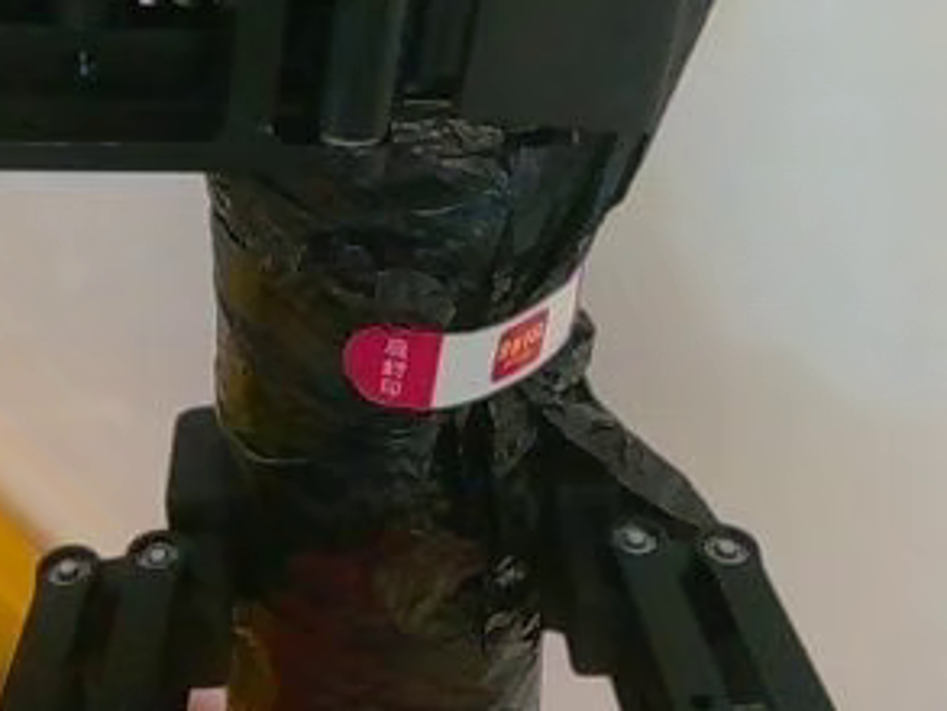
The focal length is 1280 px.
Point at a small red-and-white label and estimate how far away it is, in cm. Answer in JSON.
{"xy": [408, 370], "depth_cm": 14.0}
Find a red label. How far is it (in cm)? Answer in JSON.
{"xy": [521, 344], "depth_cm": 14.3}
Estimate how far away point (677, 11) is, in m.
0.118
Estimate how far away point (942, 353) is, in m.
0.193
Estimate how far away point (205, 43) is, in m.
0.112
